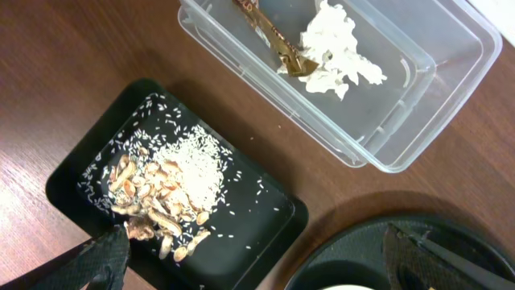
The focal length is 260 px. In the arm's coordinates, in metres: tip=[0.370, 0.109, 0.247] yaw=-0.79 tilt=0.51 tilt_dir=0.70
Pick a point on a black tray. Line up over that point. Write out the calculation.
Black tray: pixel (226, 266)
Going straight down, the gripper lands at: (247, 181)
Offset right in the image ≈ -0.027 m
Offset up in the image ≈ -0.113 m
Image right, in the arm's axes = (cos(yaw), sin(yaw)) = (cos(-0.79), sin(-0.79)) = (0.704, -0.710)
Image up, in the arm's axes = (-sin(yaw), cos(yaw)) = (0.710, 0.704)
Move = offset right × image right + offset up × image up = -0.027 × (0.704, -0.710) + (-0.113) × (0.710, 0.704) = (-0.099, -0.060) m
Goal = tip + move = (0.370, 0.109) + (-0.099, -0.060) = (0.271, 0.049) m
Distance to move = √((-0.099)² + (-0.060)²) = 0.116 m
Already lined up (within 0.02 m)? 0.116 ≥ 0.02, so no
